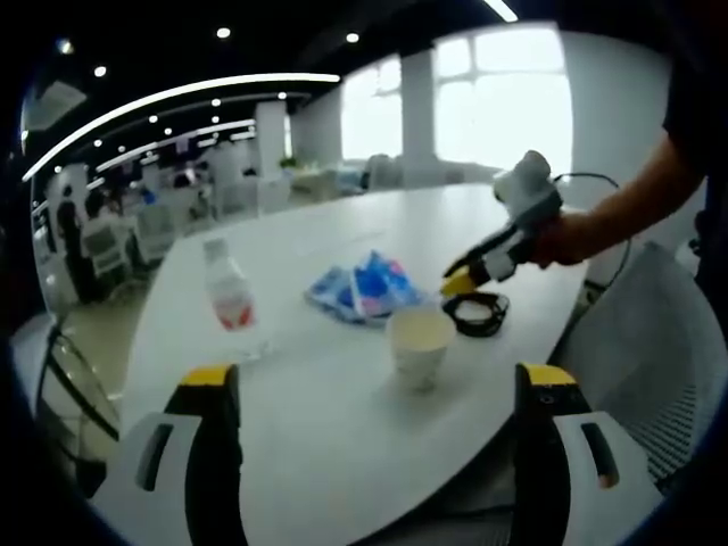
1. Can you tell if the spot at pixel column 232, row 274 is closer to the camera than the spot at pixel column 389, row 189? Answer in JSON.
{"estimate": true}
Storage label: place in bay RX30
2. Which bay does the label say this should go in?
RX30
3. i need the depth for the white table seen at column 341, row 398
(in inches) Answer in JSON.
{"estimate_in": 9.6}
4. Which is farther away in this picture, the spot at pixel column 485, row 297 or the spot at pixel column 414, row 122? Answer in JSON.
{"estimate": "spot at pixel column 414, row 122"}
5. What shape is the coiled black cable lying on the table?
a rough ring
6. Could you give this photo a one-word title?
Tabletop
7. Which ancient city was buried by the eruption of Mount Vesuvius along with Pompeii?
Herculaneum was also buried by the eruption of Mount Vesuvius in AD 79.
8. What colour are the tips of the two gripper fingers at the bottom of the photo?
yellow
